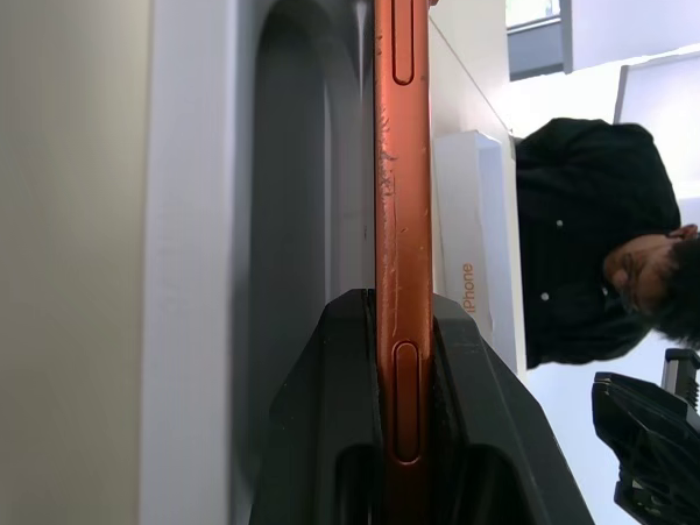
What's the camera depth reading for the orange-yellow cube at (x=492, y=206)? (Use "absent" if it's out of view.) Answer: absent
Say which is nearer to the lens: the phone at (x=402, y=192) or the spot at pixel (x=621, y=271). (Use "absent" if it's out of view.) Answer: The phone at (x=402, y=192), I think.
